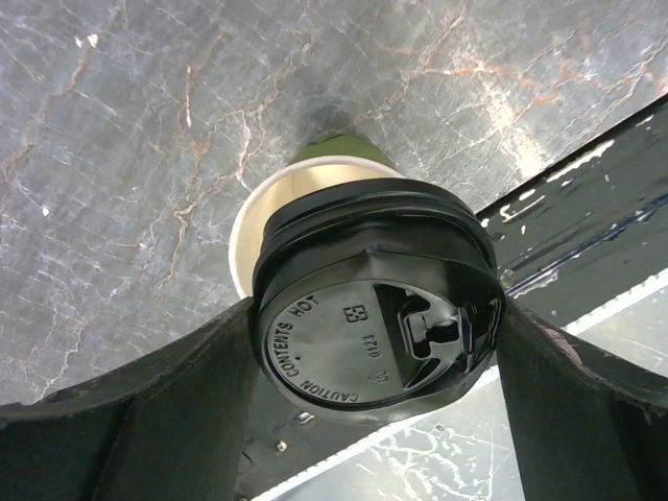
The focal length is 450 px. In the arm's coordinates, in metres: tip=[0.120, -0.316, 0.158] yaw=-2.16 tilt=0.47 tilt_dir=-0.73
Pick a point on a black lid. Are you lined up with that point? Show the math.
Black lid: pixel (378, 291)
Going straight down, the gripper lands at: (378, 308)
Offset right in the picture ≈ -0.001 m
Offset up in the picture ≈ 0.017 m
Picture right, in the arm's axes = (cos(yaw), sin(yaw)) = (cos(-2.16), sin(-2.16)) = (-0.556, -0.831)
Picture up, in the arm's axes = (-sin(yaw), cos(yaw)) = (0.831, -0.556)
Move = offset right × picture right + offset up × picture up = -0.001 × (-0.556, -0.831) + 0.017 × (0.831, -0.556) = (0.015, -0.009) m
Goal = tip + move = (0.120, -0.316) + (0.015, -0.009) = (0.135, -0.325) m
Distance to move = √(0.015² + (-0.009)²) = 0.017 m
Lined up (within 0.02 m)? 0.017 < 0.02, so yes
